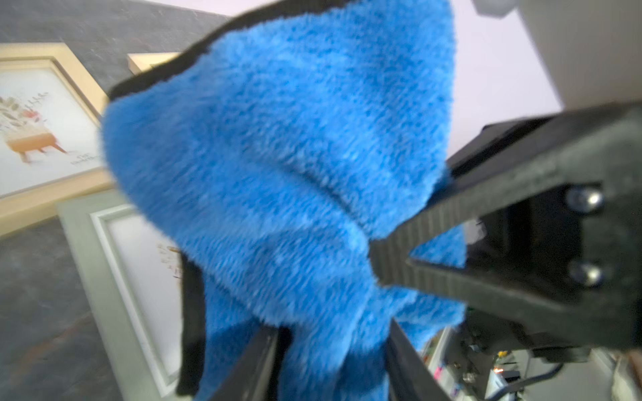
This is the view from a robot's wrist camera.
Which is the far one, the point at x=136, y=61 or the point at x=153, y=336?
=> The point at x=136, y=61 is further.
How far back from the point at x=120, y=244 is the point at x=86, y=109 along the optical axis, in cm?
=> I'd say 3.6 centimetres.
camera to the point at x=274, y=59 distance pls
(Unit: cm)
=> I'd say 6.0 centimetres.
If I'm looking through this camera, how far away is the point at x=411, y=60, in cm?
=> It's roughly 5.7 centimetres from the lens.
The point at x=393, y=13 — depth, in cm?
=> Maybe 5.7 centimetres.
Between the point at x=120, y=244 and the point at x=274, y=59, how far is it, in cm?
=> roughly 24.6 centimetres
